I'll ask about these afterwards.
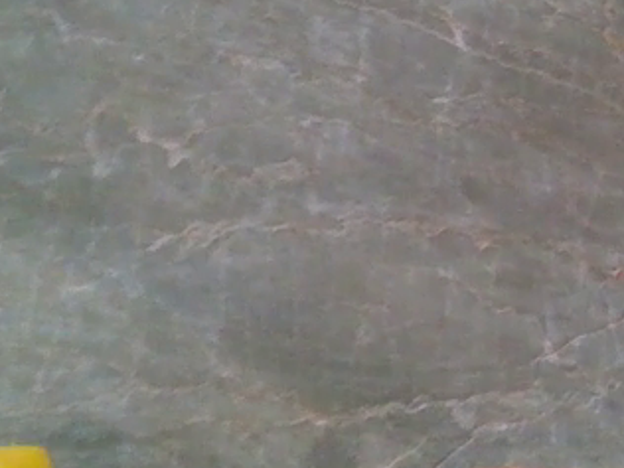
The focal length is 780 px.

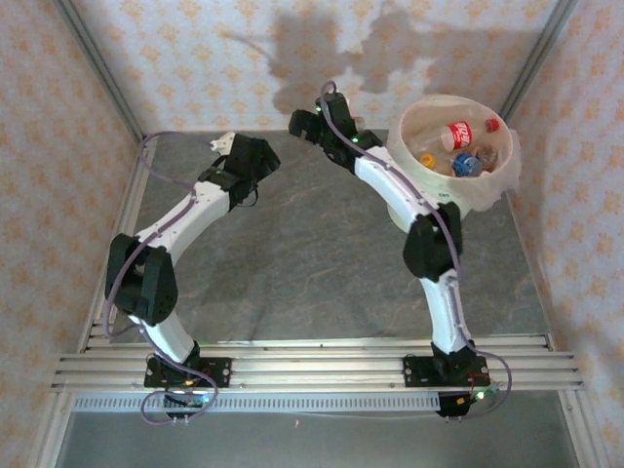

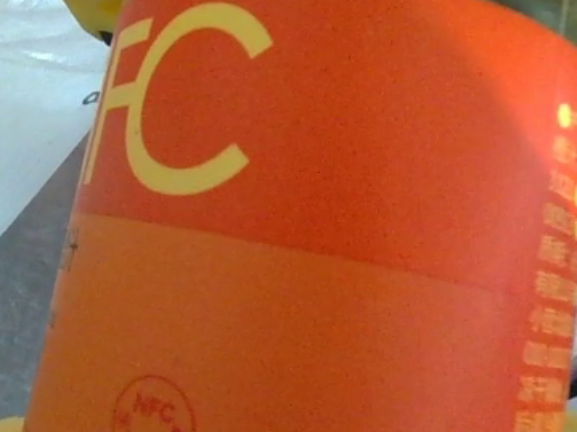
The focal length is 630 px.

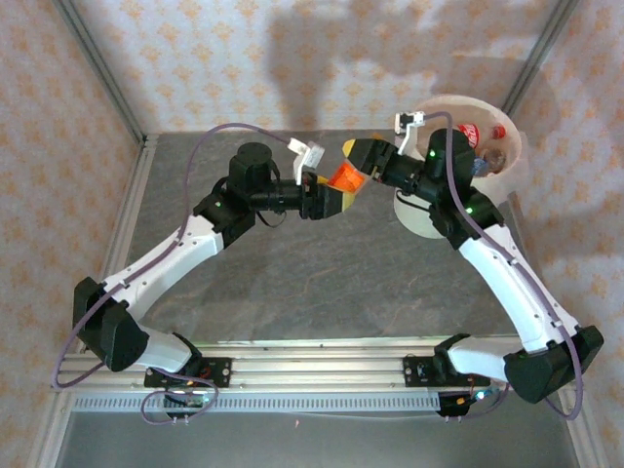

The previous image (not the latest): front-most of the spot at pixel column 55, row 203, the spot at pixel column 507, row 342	the spot at pixel column 507, row 342
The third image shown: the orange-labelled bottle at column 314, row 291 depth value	5.4 cm
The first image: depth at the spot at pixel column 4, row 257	26.8 cm
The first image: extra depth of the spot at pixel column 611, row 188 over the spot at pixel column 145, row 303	6.6 cm
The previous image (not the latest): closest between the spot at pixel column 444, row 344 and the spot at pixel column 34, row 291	the spot at pixel column 444, row 344
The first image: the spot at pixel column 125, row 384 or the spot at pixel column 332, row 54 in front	the spot at pixel column 125, row 384
